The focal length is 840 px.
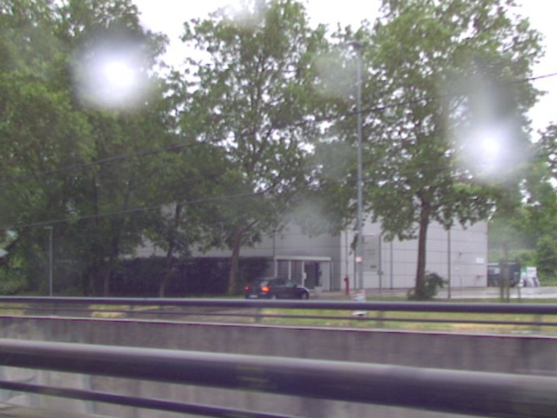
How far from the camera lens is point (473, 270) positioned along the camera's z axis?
252 ft

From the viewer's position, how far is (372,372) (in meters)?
11.9

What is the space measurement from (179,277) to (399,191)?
23.6 meters

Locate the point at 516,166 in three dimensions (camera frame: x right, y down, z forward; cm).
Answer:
(964, -165, 3427)

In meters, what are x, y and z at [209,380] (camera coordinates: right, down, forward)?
(-1.16, 2.81, 14.00)

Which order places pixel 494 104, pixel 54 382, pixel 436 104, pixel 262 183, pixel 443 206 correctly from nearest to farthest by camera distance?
pixel 54 382 → pixel 436 104 → pixel 494 104 → pixel 443 206 → pixel 262 183

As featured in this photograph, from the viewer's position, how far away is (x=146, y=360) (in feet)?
49.3

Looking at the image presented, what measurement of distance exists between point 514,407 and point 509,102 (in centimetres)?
2516

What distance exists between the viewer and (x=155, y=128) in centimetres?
5389

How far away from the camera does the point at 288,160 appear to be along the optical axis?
181 feet

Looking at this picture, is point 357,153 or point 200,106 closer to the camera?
point 357,153

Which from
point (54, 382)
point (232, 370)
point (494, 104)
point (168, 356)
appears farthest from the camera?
point (494, 104)

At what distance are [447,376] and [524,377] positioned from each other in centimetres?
109

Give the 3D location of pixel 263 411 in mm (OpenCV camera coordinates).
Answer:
(-243, 3128, 13190)

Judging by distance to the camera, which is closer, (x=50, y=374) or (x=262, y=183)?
(x=50, y=374)

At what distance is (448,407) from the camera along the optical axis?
11208 mm

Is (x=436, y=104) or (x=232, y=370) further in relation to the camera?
(x=436, y=104)

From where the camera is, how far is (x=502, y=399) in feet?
35.1

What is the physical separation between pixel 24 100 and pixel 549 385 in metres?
30.1

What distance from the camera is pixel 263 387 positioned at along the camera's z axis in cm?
1325

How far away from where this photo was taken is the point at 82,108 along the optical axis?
41.0 m

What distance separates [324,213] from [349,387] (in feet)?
105

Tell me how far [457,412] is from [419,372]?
0.75m
